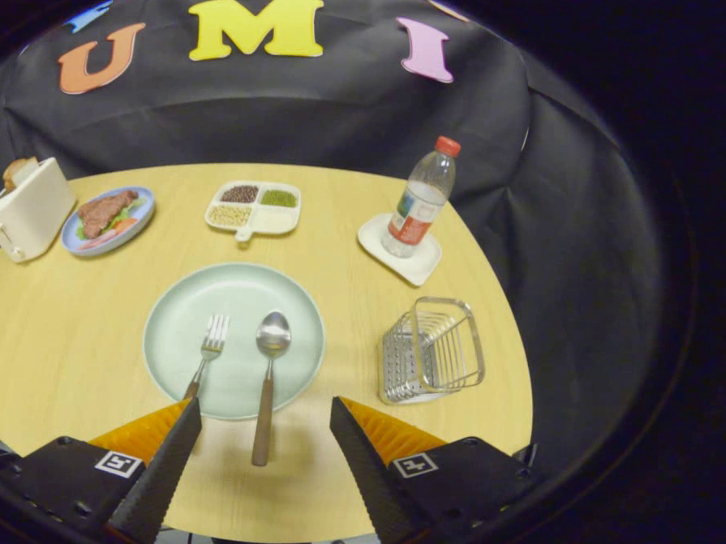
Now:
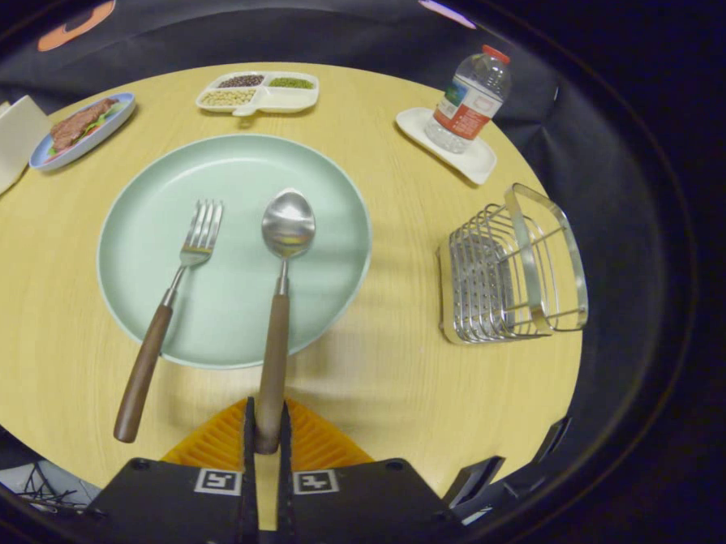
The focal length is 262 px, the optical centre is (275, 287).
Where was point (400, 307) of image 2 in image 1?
[347, 384]
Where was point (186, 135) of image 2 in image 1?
[199, 251]
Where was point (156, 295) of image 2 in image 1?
[186, 374]
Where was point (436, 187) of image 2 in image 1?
[383, 293]
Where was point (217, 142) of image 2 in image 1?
[225, 268]
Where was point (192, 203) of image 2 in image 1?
[208, 315]
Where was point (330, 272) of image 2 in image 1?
[299, 364]
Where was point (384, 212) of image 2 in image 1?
[339, 320]
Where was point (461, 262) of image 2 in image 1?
[389, 352]
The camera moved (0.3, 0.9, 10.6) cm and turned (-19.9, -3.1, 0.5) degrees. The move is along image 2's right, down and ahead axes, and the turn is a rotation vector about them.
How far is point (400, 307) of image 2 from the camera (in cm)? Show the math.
Match in image 1: (347, 384)
Lens distortion: too large to triangulate
Estimated depth ≈ 17.3 cm
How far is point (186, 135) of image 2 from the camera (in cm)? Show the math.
Match in image 1: (199, 251)
Lens distortion: too large to triangulate
Estimated depth ≈ 23.0 cm
